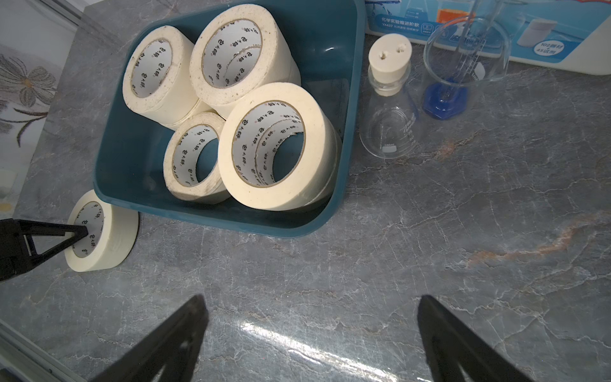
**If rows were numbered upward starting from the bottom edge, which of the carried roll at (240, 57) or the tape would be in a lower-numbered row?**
the tape

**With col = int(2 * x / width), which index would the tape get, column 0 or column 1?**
column 0

